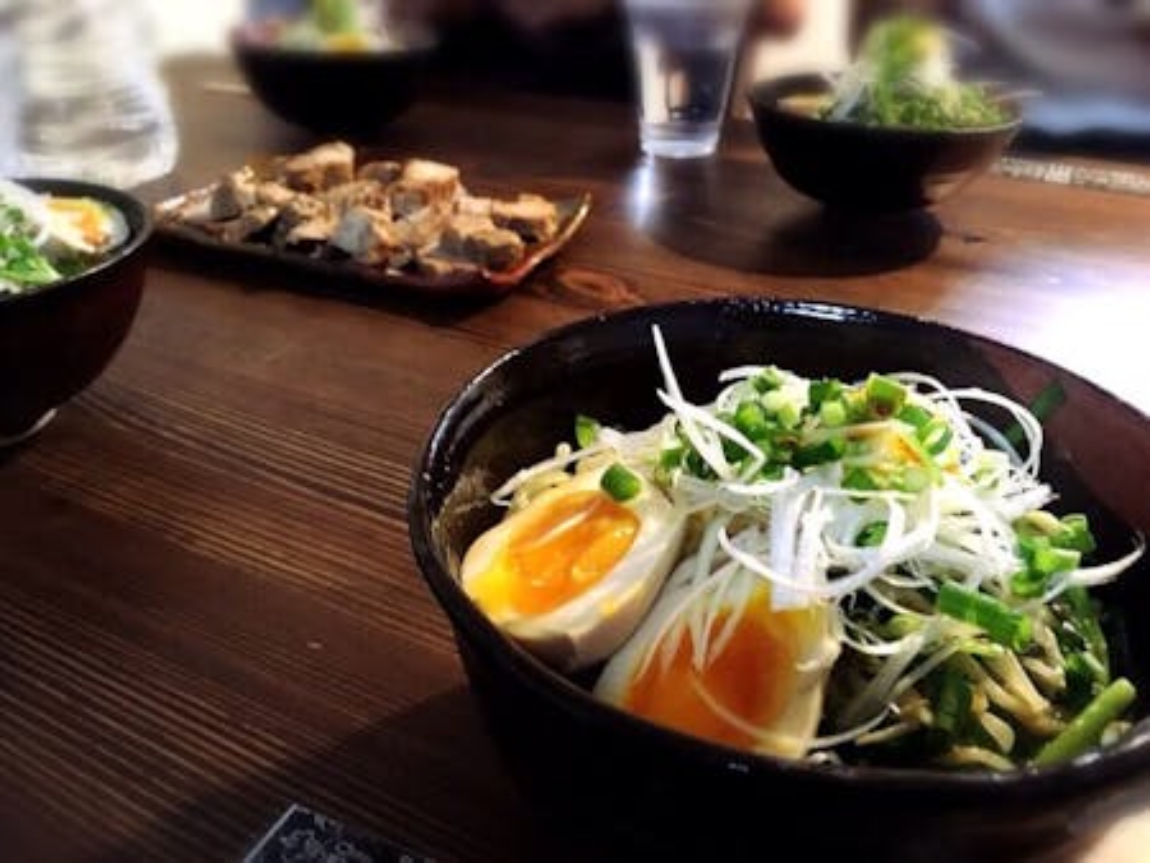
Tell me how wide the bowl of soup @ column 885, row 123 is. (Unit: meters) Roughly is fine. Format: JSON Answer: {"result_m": 0.16}
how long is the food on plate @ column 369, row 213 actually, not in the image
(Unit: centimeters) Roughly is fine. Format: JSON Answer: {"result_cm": 23}
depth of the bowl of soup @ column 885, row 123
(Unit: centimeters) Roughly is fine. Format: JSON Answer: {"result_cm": 110}
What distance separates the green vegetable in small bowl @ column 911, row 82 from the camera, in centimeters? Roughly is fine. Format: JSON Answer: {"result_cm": 113}
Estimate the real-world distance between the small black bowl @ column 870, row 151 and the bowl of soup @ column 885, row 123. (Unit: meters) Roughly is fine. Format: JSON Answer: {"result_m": 0.05}
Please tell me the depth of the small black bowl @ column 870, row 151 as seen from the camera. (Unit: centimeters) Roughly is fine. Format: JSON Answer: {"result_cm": 106}
